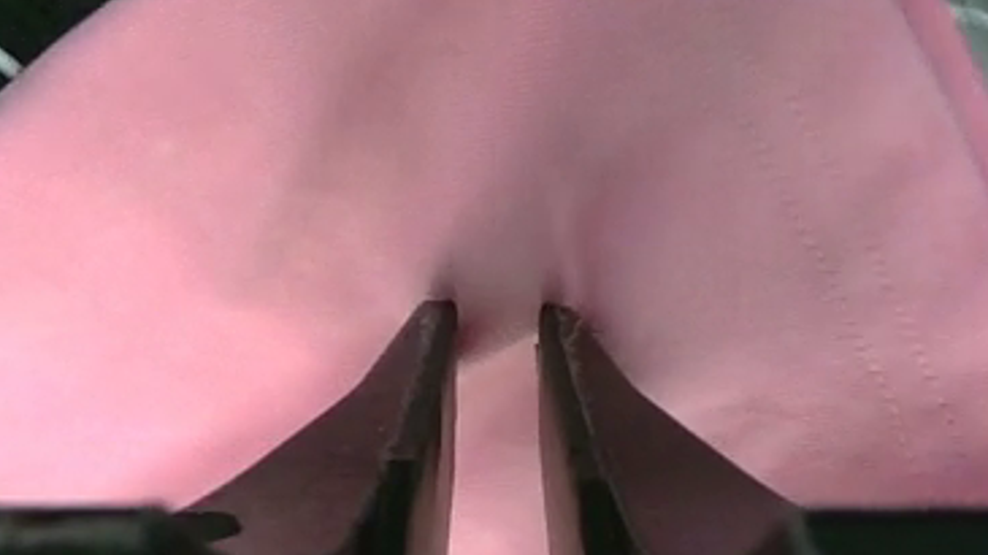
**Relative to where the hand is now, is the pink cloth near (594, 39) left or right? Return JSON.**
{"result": "right"}

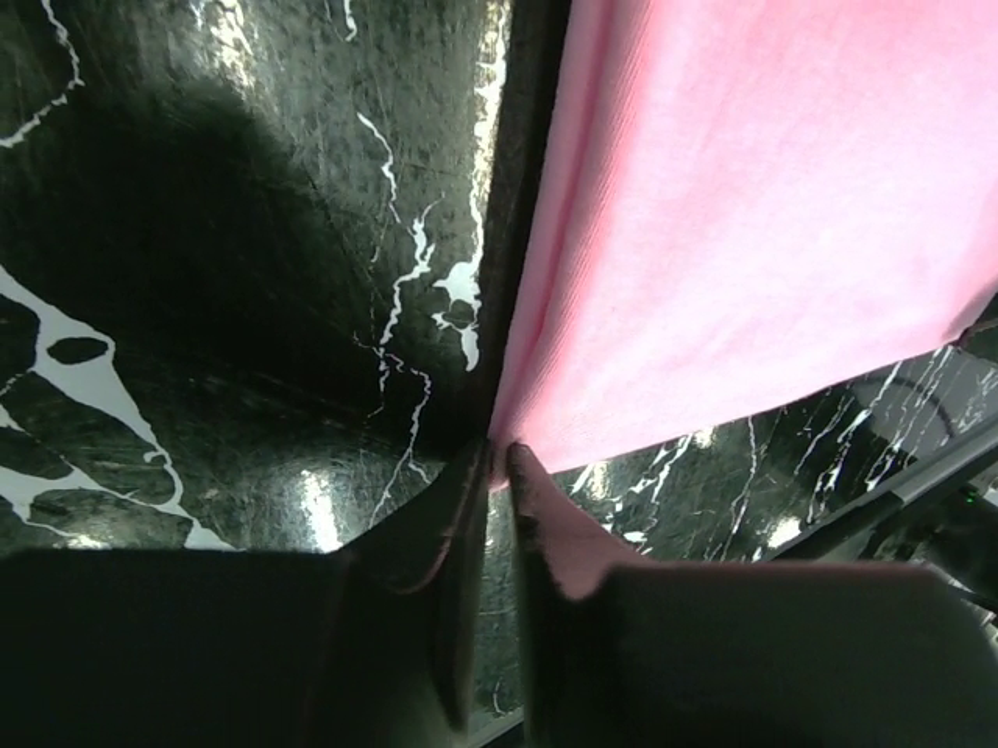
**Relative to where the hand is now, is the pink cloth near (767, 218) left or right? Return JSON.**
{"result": "right"}

